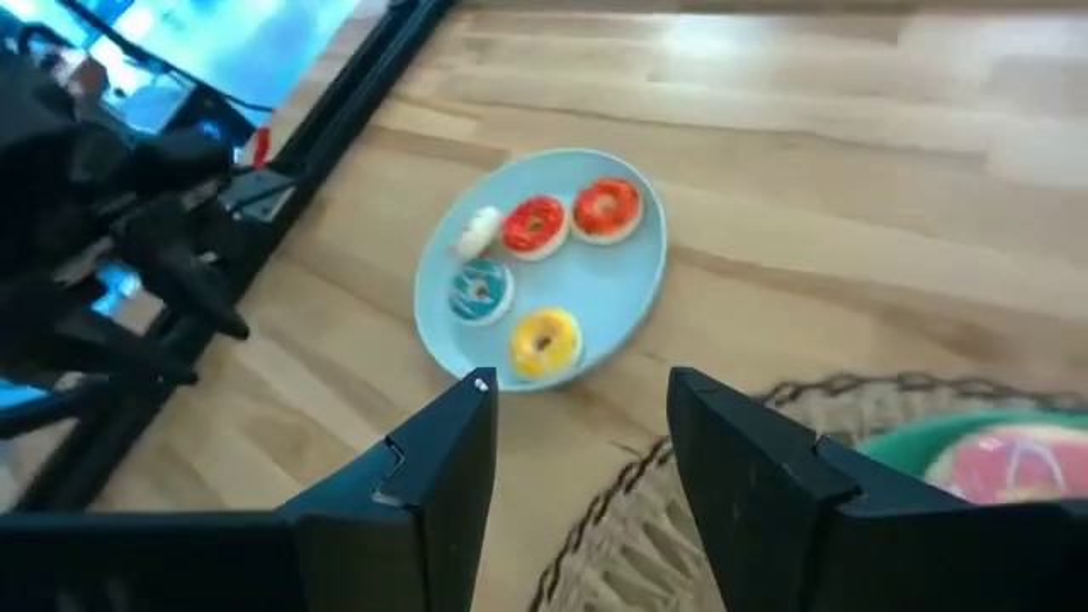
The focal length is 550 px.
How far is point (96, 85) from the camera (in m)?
1.157
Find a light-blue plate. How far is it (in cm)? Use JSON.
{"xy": [612, 281], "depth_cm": 35.4}
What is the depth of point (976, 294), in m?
0.270
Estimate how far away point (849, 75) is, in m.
0.355
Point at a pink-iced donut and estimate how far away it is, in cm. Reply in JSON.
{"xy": [1003, 468], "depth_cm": 20.4}
